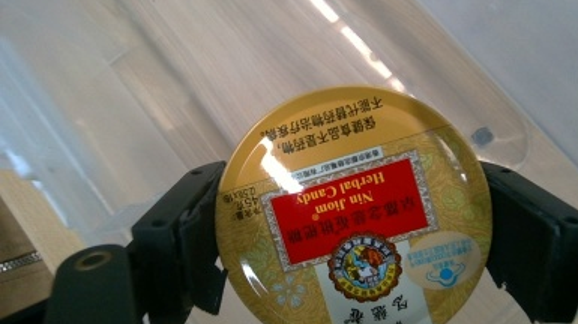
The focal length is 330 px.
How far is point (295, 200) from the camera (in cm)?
7.6
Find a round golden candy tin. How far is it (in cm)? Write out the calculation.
Location: (355, 201)
Opposite edges: (218, 211), (490, 211)
Span in pixels = 490 - 218 = 272 px
True span ≈ 6.4 cm
Distance from the camera = focal length × true span / span in pixels = 330 × 6.4 / 272 = 7.8 cm
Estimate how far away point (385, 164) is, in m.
0.076
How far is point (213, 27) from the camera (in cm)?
21.1
